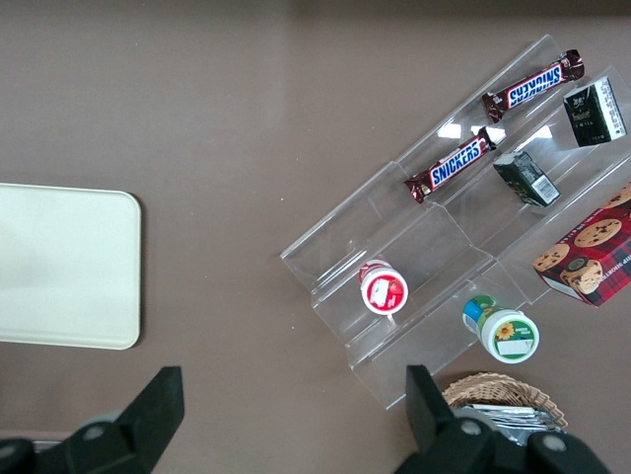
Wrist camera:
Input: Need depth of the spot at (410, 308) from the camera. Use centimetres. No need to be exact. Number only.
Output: 58
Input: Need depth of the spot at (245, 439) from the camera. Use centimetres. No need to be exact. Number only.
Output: 66
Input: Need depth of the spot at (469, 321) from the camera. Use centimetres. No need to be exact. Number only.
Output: 44
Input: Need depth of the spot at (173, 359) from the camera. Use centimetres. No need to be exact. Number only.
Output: 65
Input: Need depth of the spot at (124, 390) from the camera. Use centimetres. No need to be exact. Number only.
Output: 66
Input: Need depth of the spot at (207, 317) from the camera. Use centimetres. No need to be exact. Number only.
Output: 63
